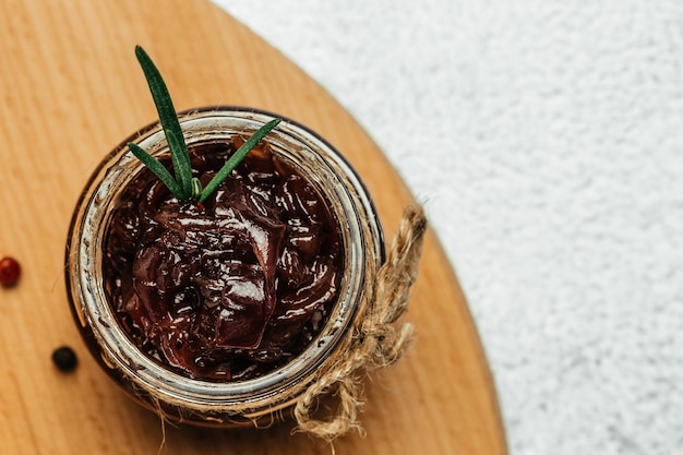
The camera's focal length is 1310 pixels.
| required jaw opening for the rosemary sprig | 1 in |
